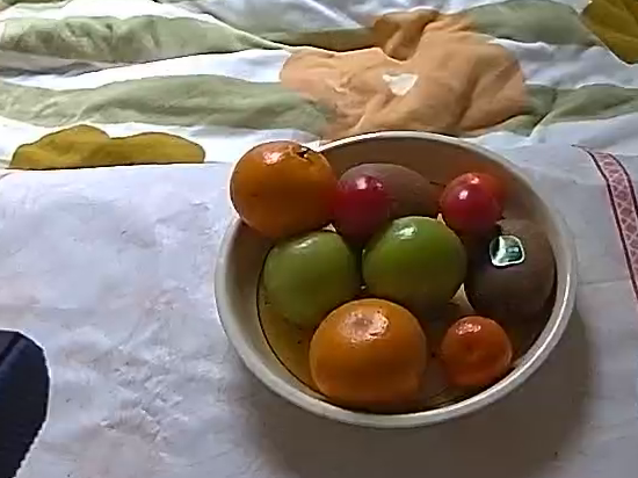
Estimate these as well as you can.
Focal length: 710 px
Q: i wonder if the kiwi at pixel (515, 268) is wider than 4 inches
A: no
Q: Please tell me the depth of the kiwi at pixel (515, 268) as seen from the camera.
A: 14.2 inches
